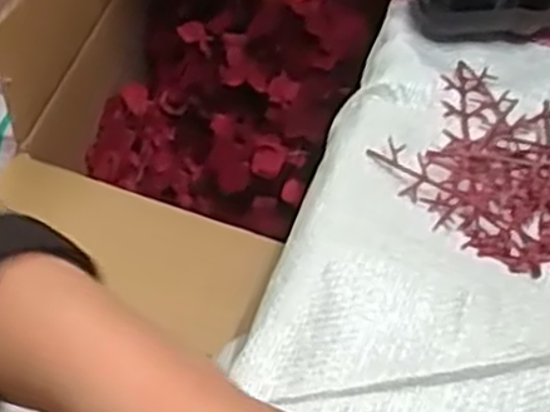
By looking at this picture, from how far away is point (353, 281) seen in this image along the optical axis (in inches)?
15.25

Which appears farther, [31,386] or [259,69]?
[259,69]

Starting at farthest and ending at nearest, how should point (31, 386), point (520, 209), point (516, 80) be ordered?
point (516, 80) → point (520, 209) → point (31, 386)

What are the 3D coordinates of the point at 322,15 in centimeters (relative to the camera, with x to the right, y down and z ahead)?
(3.9, -15.9, 79.6)

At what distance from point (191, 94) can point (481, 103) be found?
1.414 ft

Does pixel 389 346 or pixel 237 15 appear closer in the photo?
pixel 389 346

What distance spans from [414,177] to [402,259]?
1.82 inches

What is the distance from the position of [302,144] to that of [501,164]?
340 mm

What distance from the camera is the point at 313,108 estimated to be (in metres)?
0.783

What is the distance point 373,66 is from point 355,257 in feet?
0.406

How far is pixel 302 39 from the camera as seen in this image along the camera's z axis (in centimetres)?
78.7

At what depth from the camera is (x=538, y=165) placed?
437 millimetres

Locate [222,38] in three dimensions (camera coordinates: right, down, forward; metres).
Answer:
(-0.049, -0.154, 0.860)

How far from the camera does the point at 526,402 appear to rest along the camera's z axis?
0.372 m

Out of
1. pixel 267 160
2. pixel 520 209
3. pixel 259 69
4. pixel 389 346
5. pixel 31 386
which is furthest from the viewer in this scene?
pixel 259 69

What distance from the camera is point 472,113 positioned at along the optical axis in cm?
45.8

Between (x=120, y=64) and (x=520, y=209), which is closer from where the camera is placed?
(x=520, y=209)

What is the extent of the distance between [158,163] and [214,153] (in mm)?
102

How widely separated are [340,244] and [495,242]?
72 mm

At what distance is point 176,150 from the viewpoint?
87.9cm

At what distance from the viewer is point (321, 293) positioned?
1.253 ft

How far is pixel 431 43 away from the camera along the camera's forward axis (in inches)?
19.18

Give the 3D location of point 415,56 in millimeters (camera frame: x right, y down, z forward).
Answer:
(69, -74, 477)
